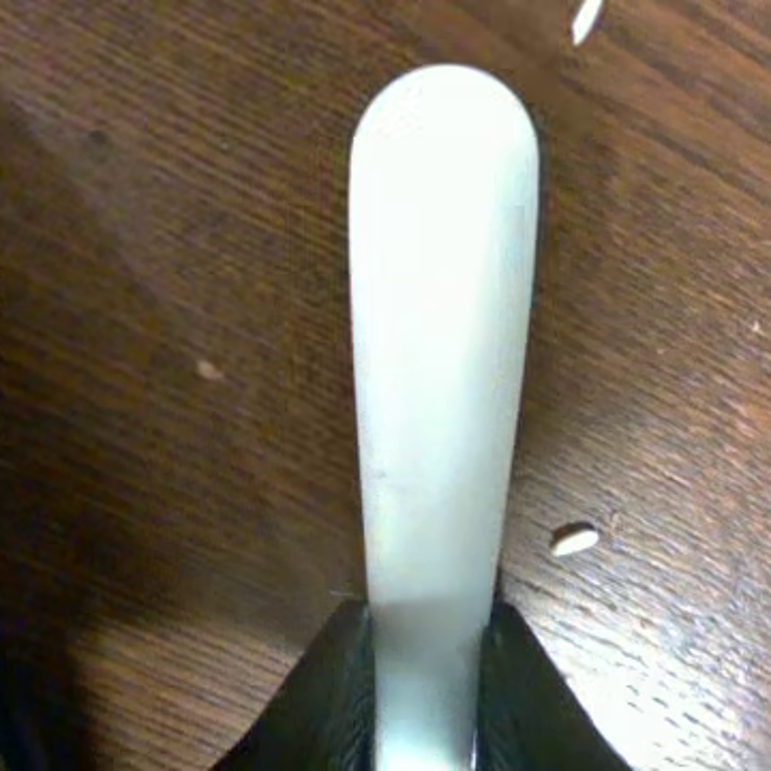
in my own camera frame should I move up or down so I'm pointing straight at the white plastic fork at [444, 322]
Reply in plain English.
The gripper, to aim squarely at the white plastic fork at [444, 322], must move in the image up.
